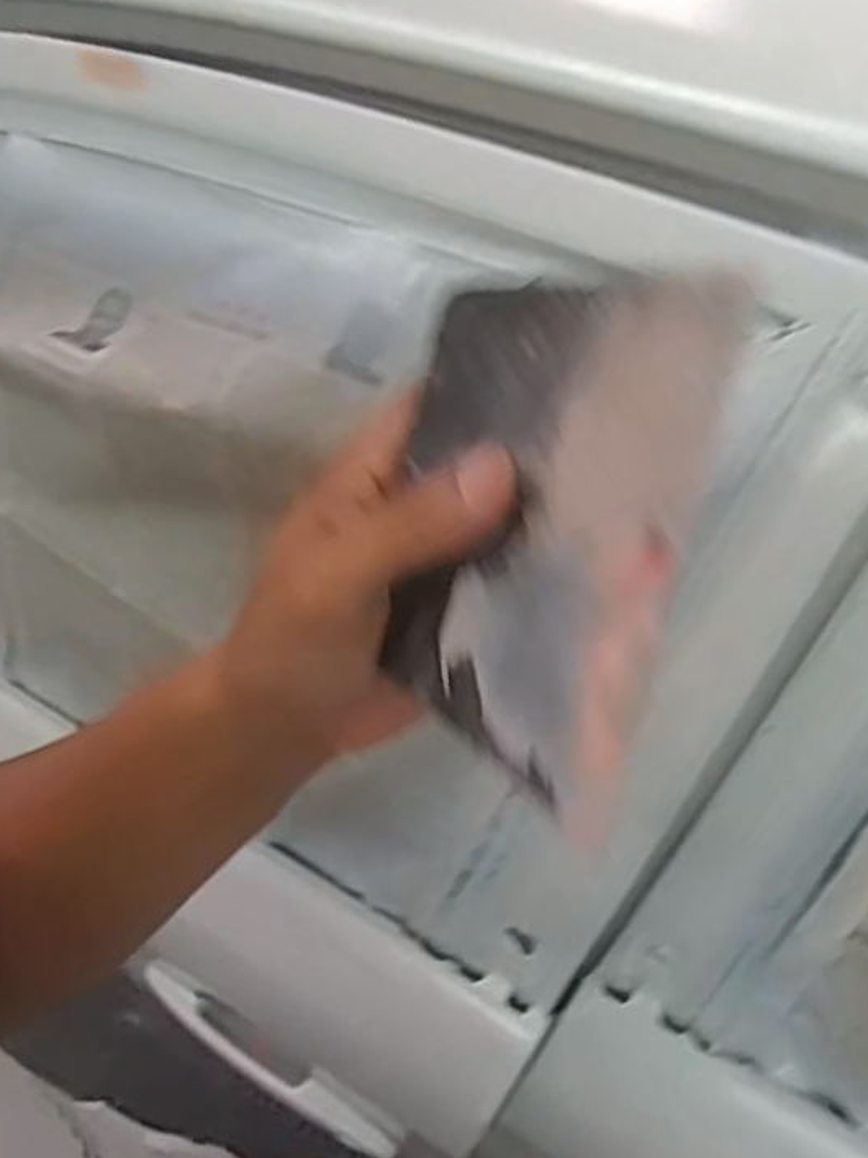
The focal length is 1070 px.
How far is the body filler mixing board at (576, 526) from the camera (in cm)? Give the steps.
Endpoints: (736, 271), (568, 836)
Physical span ≈ 15.7 cm
Apparent span = √((736 − 568)² + (836 − 271)²) = 589 px
Depth = focal length × physical span / apparent span = 1070 × 15.7 / 589 = 28.5 cm
